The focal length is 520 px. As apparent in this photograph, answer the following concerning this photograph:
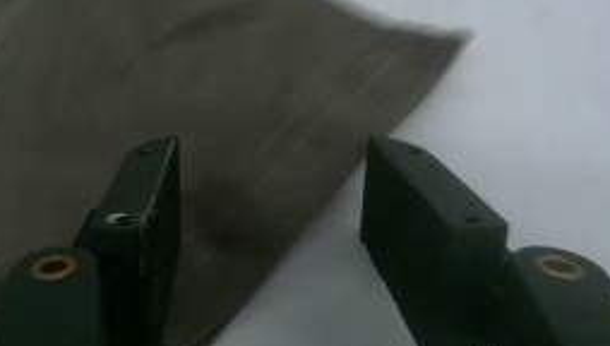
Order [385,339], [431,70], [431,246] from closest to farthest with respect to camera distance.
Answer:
[431,246] → [385,339] → [431,70]

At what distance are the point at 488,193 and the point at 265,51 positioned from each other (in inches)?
2.32

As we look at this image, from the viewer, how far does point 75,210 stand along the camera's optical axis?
4.04 inches

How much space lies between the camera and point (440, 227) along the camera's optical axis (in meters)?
0.074

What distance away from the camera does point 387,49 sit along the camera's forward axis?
0.121m

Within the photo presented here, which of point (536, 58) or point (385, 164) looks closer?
point (385, 164)

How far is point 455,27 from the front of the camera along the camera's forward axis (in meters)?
0.139

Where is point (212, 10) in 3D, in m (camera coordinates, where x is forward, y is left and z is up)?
(0.134, 0.024, 0.043)

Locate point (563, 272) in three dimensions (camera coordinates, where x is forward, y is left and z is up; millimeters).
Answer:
(71, -32, -12)

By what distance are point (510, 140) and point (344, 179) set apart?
0.046m

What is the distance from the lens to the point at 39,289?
0.060m

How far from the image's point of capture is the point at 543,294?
0.217 feet

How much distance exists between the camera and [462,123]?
0.417 feet

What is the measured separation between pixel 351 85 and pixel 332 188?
0.085 feet

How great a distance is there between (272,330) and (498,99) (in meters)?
0.075

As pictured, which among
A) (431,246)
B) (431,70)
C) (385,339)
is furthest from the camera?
(431,70)

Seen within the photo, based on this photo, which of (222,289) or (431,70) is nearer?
(222,289)

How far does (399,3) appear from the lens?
0.470ft

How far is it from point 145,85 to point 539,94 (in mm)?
93

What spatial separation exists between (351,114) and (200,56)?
43 mm

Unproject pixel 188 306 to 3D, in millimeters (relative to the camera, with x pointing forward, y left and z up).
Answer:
(92, 21, -24)

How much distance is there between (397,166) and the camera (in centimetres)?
8.6

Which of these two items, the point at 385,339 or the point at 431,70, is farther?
the point at 431,70
